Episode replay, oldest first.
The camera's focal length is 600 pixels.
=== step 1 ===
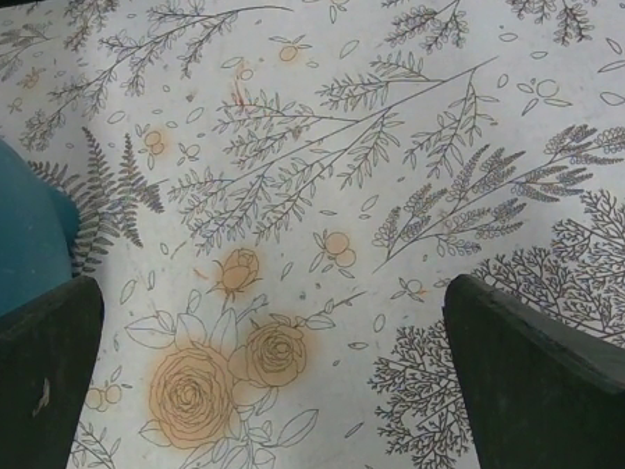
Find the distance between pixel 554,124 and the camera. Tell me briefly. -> Pixel 554,124 is at a depth of 244 millimetres.
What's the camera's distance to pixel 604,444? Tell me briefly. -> Pixel 604,444 lies at roughly 81 millimetres from the camera.
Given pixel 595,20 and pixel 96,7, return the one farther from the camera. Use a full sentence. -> Measured from the camera, the farther of pixel 595,20 and pixel 96,7 is pixel 96,7.
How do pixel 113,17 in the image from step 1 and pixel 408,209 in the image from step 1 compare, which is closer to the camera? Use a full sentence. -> Pixel 113,17 in the image from step 1 and pixel 408,209 in the image from step 1 differ in depth, and the closer of them is pixel 408,209 in the image from step 1.
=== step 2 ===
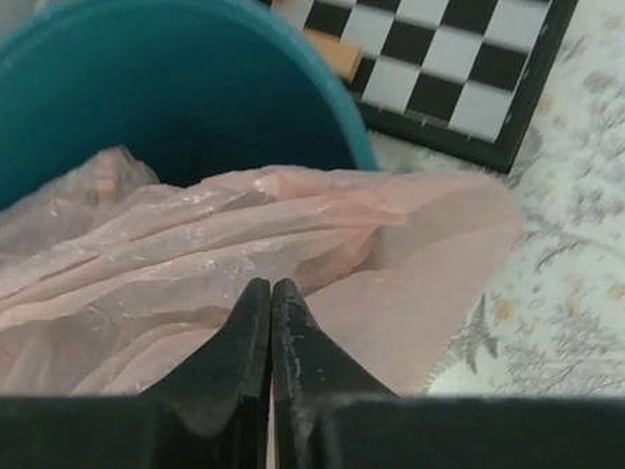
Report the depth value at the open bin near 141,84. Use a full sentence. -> Measured from the camera, the open bin near 141,84 is 323 millimetres away.
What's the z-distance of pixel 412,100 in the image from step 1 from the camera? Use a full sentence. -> The depth of pixel 412,100 in the image from step 1 is 262 millimetres.
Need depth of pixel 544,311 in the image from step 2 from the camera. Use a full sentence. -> The estimated depth of pixel 544,311 in the image from step 2 from the camera is 457 millimetres.
